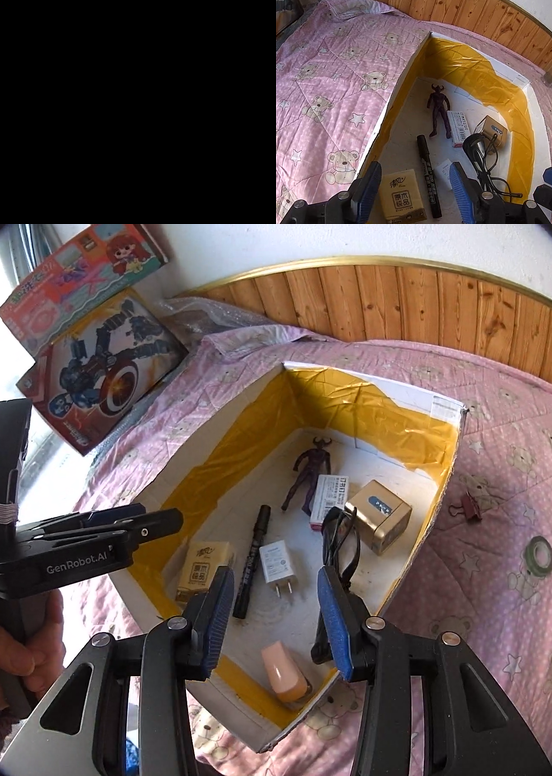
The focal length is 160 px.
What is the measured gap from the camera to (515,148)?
241 millimetres

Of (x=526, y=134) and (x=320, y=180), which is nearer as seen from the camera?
(x=320, y=180)

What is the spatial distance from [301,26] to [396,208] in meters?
0.574

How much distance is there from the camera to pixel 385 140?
22.2 centimetres

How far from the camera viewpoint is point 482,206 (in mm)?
67

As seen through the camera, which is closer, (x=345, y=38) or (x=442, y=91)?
(x=442, y=91)

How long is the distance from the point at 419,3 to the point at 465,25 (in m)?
0.212

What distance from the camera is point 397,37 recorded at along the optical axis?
1.444ft

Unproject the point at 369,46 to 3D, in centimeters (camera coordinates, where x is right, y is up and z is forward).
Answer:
(-12.0, 18.1, 39.2)

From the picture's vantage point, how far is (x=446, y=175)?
0.216m

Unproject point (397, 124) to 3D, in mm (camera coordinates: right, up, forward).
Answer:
(-28, -21, 267)

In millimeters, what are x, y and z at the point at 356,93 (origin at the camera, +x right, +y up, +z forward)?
(-112, 37, 293)

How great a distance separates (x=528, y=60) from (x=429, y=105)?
2.178 ft

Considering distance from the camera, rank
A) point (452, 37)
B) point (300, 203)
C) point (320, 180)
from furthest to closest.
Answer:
point (452, 37)
point (320, 180)
point (300, 203)

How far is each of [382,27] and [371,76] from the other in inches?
9.74

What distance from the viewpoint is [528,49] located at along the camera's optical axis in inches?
22.00

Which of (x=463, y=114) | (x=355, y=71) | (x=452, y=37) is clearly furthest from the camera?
(x=452, y=37)

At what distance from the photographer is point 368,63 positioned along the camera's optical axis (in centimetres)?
35.2

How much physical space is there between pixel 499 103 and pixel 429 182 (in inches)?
9.59

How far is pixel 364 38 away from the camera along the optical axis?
1.352 feet

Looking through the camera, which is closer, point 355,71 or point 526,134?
point 526,134

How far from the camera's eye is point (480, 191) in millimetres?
78

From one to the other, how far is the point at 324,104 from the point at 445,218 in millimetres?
289
